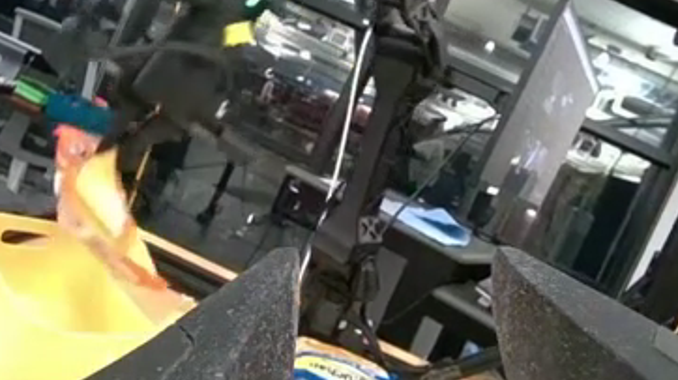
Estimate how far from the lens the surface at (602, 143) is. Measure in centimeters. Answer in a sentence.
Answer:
The range from the camera to the surface at (602, 143) is 355.7 centimeters.
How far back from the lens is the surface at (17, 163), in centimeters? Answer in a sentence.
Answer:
From the lens, the surface at (17, 163) is about 274.5 centimeters away.
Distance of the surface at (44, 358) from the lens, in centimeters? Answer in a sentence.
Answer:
In camera coordinates, the surface at (44, 358) has a depth of 40.8 centimeters.
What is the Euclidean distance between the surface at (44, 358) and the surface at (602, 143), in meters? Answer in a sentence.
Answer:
Taking depth into account, the surface at (44, 358) and the surface at (602, 143) are 3.623 meters apart.
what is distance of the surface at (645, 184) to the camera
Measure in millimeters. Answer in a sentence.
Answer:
The surface at (645, 184) lies at roughly 3594 millimeters from the camera.
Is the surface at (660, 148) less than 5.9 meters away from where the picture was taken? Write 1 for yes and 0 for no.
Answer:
1
